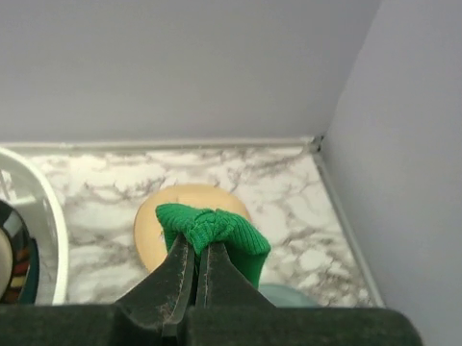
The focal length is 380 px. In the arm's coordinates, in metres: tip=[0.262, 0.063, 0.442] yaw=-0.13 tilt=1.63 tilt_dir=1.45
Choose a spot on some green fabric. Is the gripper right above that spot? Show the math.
Green fabric: at (205, 227)
Where the gripper would land: (201, 240)
Gap right in the picture ≈ 0.001 m
Gap up in the picture ≈ -0.012 m, ignoring height (the point only appears above the landing spot because of the viewpoint)
Picture right, in the arm's axes = (cos(yaw), sin(yaw)) = (cos(-0.13), sin(-0.13)) = (0.992, -0.130)
Picture up, in the arm's axes = (-sin(yaw), cos(yaw)) = (0.130, 0.992)
Move = gap right × picture right + gap up × picture up = 0.001 × (0.992, -0.130) + (-0.012) × (0.130, 0.992) = (-0.001, -0.012) m
Target = tip + move = (0.262, 0.063) + (-0.001, -0.012) = (0.261, 0.051) m
Distance to move = √((-0.001)² + (-0.012)²) = 0.012 m
Lined up (within 0.02 m)? 0.012 < 0.02, so yes
